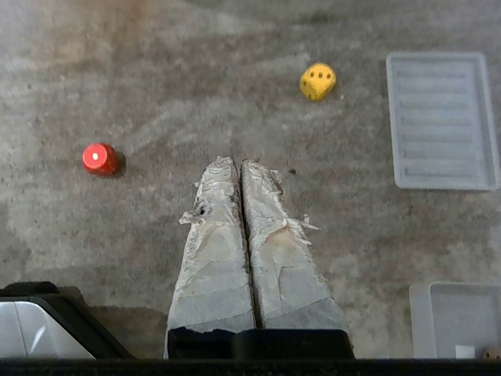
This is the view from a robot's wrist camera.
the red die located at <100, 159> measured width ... 2.6 inches.
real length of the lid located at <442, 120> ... 10.8 inches.
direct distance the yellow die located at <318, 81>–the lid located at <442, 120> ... 10.1 inches.
